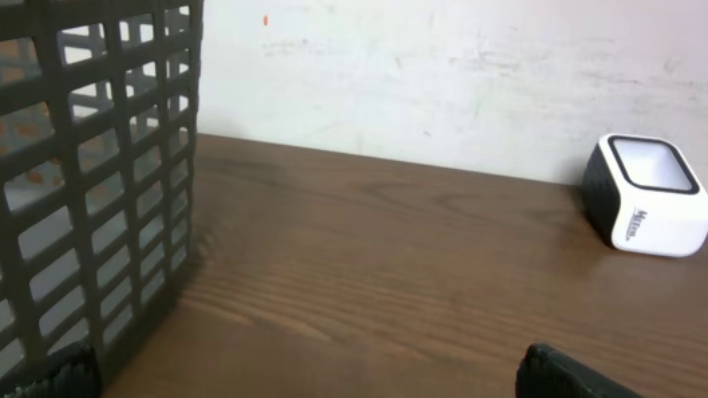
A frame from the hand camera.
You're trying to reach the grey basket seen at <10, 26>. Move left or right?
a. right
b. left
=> b
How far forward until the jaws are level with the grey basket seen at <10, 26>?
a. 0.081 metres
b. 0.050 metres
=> a
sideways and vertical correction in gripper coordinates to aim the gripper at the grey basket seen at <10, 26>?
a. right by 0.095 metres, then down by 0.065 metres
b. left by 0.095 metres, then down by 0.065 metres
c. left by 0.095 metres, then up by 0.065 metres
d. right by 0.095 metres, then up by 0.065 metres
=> c
